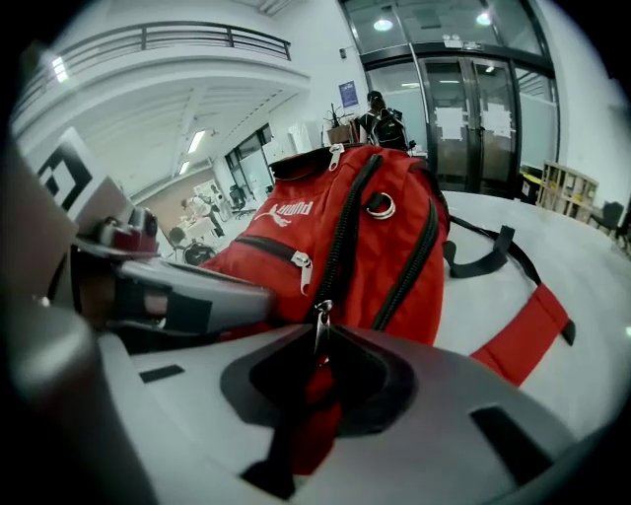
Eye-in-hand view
**Which of the long black zipper located at (345,232) and the surface at (302,221) is at the greater distance from the camera? If it isn't there, say "missing".**
The surface at (302,221).

